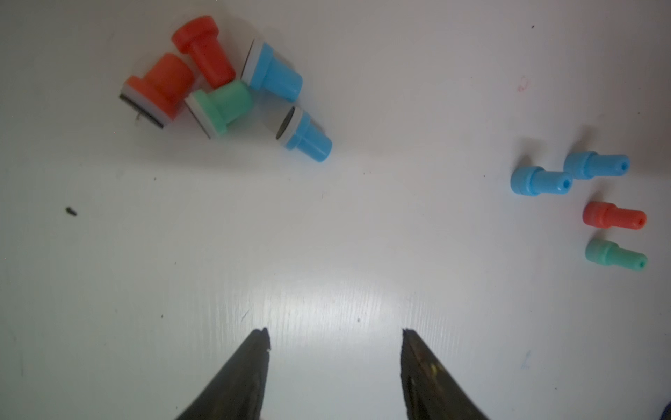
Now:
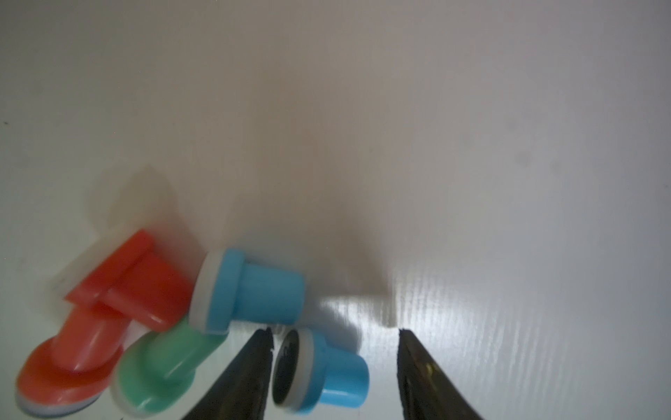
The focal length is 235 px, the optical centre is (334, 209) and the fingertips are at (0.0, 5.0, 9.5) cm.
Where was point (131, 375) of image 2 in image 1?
[205, 100]
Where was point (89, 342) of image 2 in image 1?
[175, 78]
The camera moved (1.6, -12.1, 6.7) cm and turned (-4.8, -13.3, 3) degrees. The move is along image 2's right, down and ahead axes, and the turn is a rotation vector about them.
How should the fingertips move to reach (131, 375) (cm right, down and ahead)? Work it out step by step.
In image 1: (205, 100)
Lens distortion: small
With the camera's turn undone = (205, 100) rotated by (4.8, 13.3, -3) degrees = (260, 92)
Shift in y = 92 - 375 = -283 px
Pixels from centre = 92 - 209 = -117 px
Depth = (focal length · move down - pixels from centre · move ahead) / shift = (235 · (-12.1) - (-117) · 6.7) / (-283) = (-2843.5 - (-783.9)) / (-283) = -2059.6 / (-283) = 7.3 cm
Right of the camera ≈ -6.3 cm
Down from the camera ≈ 4.8 cm
From the fingertips = (right, down, depth) - fingertips = (-6.3, 4.8, 7.3) - (0.0, 5.0, 9.5) = (-6.3, -0.2, -2.2) cm
If I closed now, would that point be between the fingertips? no
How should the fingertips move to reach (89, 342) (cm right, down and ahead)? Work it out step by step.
In image 1: (175, 78)
Lens distortion: small, but non-square pixels can throw off triangulation
Estimated depth ≈ 8.0 cm
Right of the camera ≈ -8.4 cm
Down from the camera ≈ 4.3 cm
From the fingertips = (right, down, depth) - fingertips = (-8.4, 4.3, 8.0) - (0.0, 5.0, 9.5) = (-8.4, -0.7, -1.5) cm
If I closed now, would that point be between the fingertips? no
